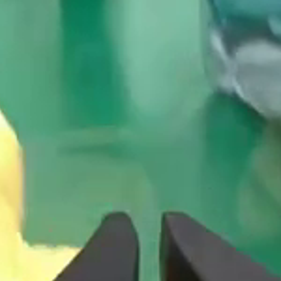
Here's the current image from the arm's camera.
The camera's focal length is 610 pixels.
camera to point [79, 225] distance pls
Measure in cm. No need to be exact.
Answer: Close to 31 cm.
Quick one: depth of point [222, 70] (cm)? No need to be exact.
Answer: Somewhere near 43 cm.
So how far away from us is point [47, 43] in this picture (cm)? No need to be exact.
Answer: Depth: 51 cm.
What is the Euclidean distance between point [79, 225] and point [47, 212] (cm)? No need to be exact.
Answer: Straight line: 2 cm.
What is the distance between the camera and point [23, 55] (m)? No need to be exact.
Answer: About 0.49 m.
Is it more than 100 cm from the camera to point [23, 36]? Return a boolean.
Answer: false
